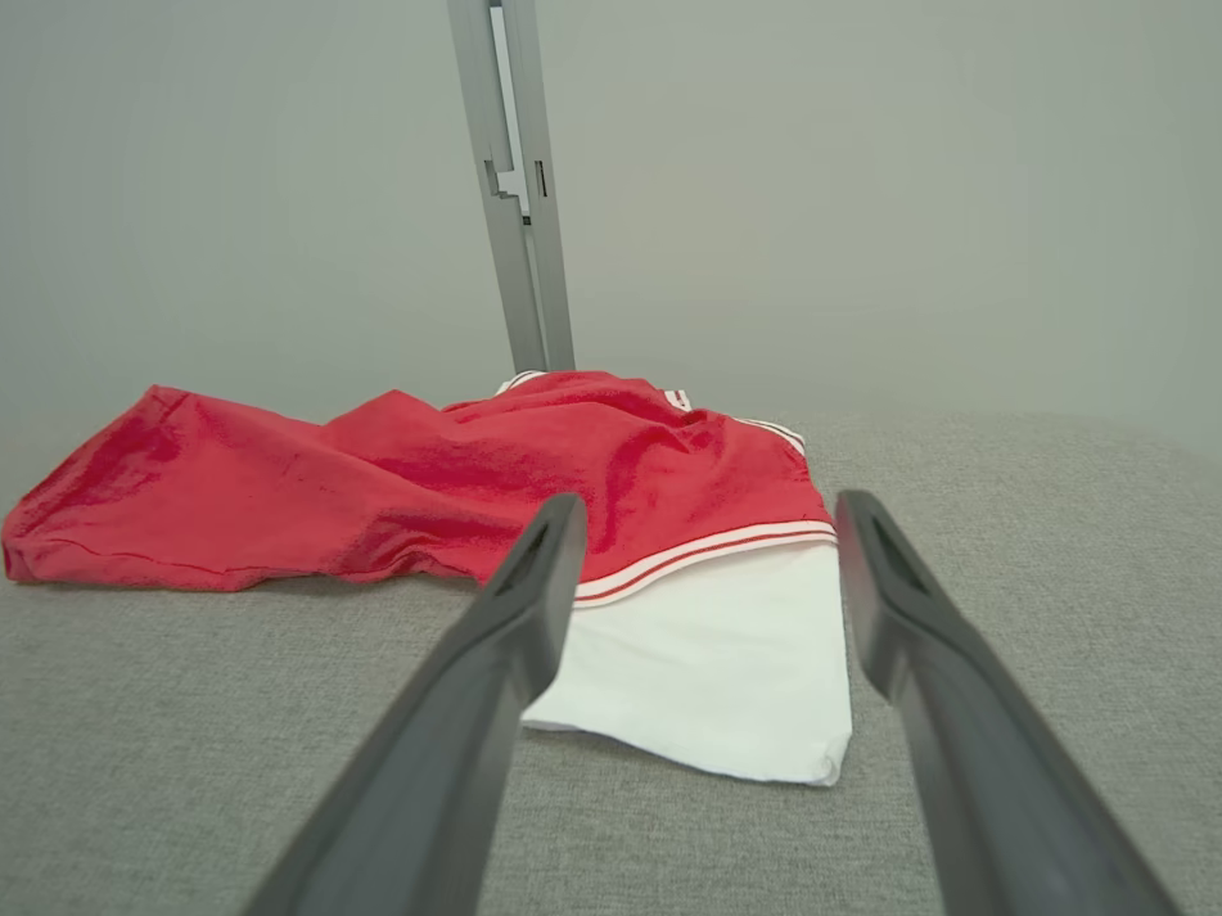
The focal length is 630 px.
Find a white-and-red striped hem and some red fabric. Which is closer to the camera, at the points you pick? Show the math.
White-and-red striped hem: pixel (616, 586), depth ≈ 28.1 cm
Red fabric: pixel (216, 496), depth ≈ 32.2 cm
Compare the depths: 28.1 < 32.2
Closer to the camera: white-and-red striped hem
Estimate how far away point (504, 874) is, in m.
0.191
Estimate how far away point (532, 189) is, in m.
0.670
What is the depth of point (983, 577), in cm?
29.9
